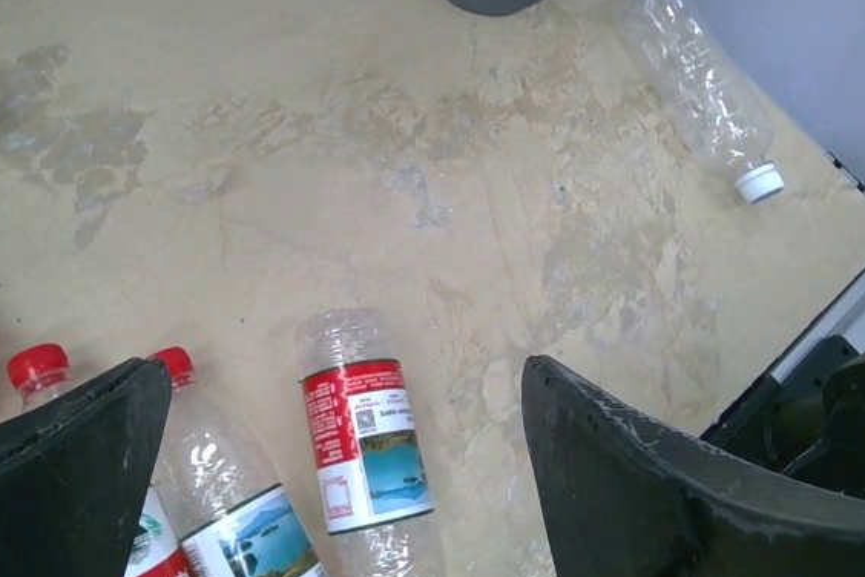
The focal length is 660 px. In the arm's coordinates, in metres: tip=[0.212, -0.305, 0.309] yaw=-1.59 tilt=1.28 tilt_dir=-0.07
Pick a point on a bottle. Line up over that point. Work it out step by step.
Bottle: pixel (378, 504)
Spot straight below the gripper: (285, 487)
Offset right in the image ≈ 0.050 m
Offset up in the image ≈ -0.010 m
Image right, in the arm's axes = (cos(yaw), sin(yaw)) = (cos(-1.59), sin(-1.59)) = (-0.019, -1.000)
Image up, in the arm's axes = (-sin(yaw), cos(yaw)) = (1.000, -0.019)
Move = offset right * image right + offset up * image up = 0.050 * (-0.019, -1.000) + (-0.010) * (1.000, -0.019) = (-0.011, -0.050) m
Target = tip + move = (0.212, -0.305) + (-0.011, -0.050) = (0.201, -0.355) m
Distance to move = sqrt((-0.011)^2 + (-0.050)^2) = 0.051 m
Already lined up (within 0.02 m)? 0.051 >= 0.02, so no
